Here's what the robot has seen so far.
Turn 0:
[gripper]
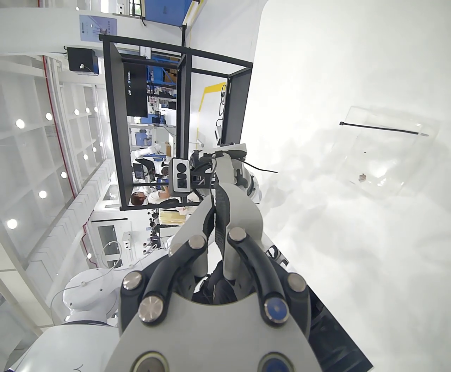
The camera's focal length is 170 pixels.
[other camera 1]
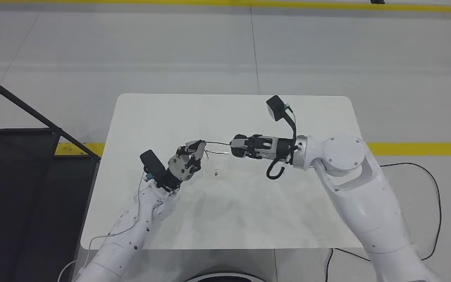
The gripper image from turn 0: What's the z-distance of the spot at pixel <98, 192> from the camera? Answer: 15.7 feet
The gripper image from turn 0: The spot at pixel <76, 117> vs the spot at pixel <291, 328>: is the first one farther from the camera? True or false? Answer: true
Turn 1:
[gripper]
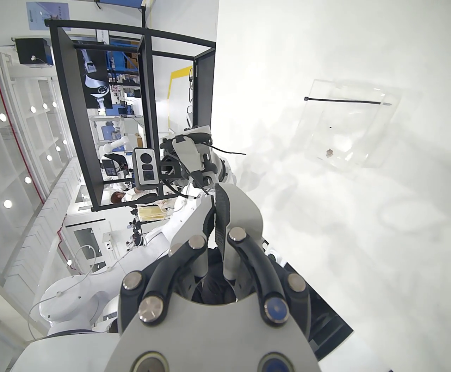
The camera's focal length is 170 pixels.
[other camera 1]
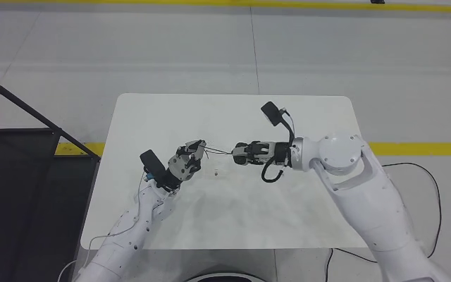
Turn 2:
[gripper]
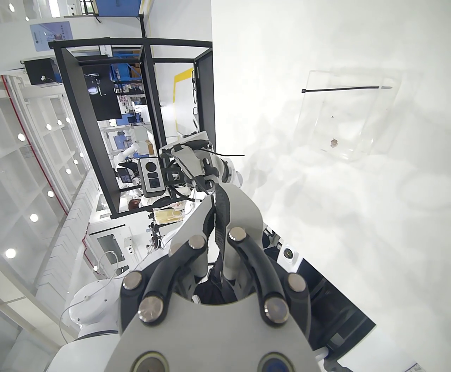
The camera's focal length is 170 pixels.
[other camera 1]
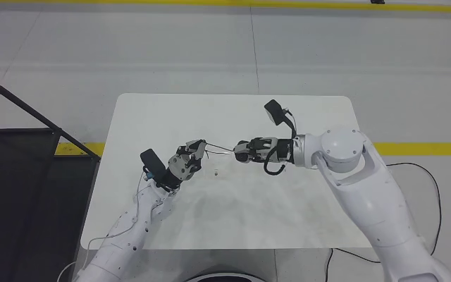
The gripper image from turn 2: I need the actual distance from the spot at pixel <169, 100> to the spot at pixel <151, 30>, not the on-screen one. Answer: 4.4 feet
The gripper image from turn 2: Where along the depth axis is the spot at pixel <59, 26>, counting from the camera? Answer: 8.8 feet
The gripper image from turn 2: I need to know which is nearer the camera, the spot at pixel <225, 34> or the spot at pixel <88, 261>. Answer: the spot at pixel <225, 34>
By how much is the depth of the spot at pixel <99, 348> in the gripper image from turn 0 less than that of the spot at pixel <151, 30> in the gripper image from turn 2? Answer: 8.9 feet
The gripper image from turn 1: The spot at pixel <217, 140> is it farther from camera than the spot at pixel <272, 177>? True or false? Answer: true
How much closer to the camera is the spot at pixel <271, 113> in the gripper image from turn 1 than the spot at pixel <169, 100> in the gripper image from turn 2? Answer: 10.1 feet
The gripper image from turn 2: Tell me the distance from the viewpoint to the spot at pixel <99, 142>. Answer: 2.8 feet
